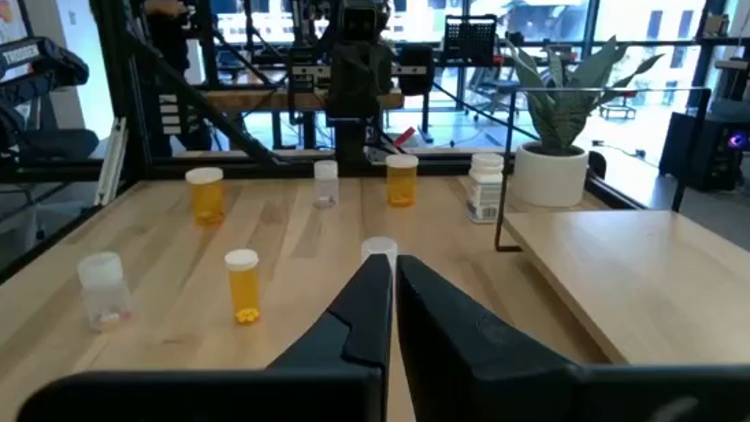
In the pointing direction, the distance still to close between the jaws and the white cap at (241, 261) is 230 millimeters.
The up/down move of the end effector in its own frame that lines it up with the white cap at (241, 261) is 113 millimeters down.
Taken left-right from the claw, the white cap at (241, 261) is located 107 millimeters left.
